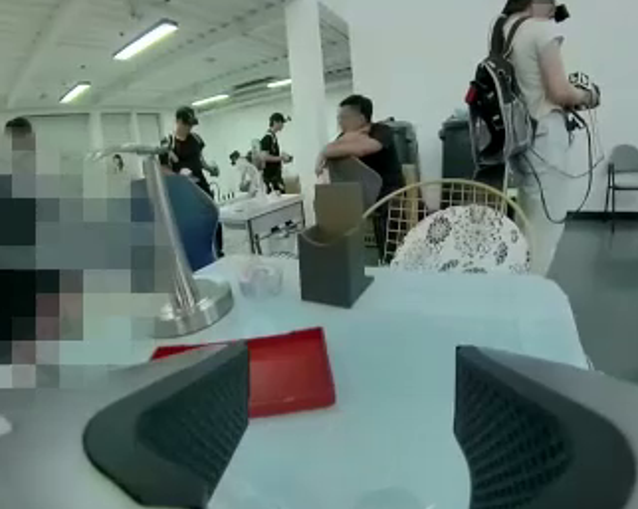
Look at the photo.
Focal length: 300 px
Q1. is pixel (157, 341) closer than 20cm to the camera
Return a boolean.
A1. false

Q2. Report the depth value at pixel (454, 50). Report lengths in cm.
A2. 226.5cm

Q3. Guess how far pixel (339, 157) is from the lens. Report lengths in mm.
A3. 1752mm

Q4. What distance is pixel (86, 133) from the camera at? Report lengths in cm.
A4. 424.9cm

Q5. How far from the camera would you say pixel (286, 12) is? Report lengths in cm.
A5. 222.1cm

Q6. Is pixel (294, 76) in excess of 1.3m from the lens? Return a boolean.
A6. true

